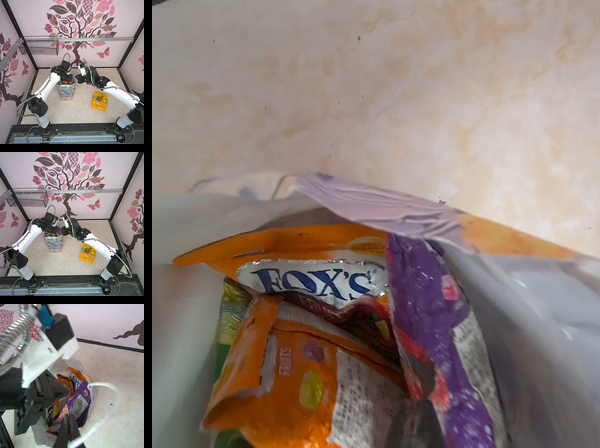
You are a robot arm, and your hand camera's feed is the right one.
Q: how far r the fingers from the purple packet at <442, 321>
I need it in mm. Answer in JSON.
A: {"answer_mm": 36}
